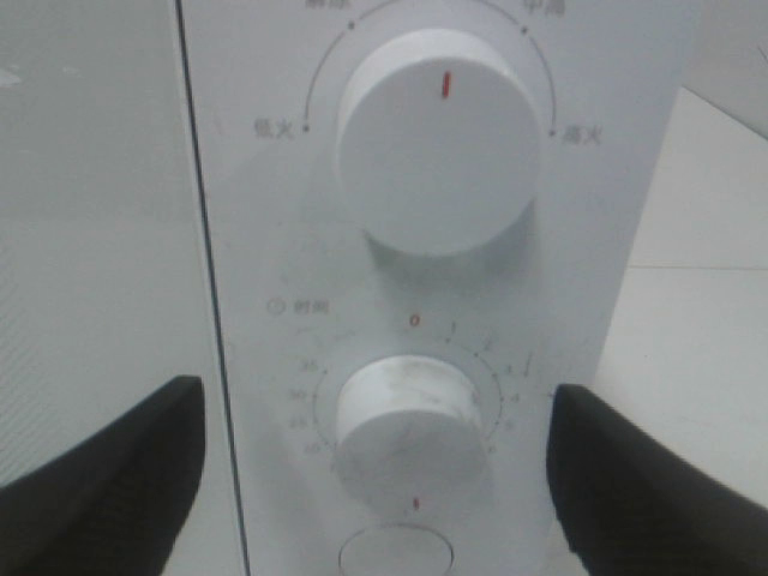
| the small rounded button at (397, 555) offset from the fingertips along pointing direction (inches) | 1.5 |
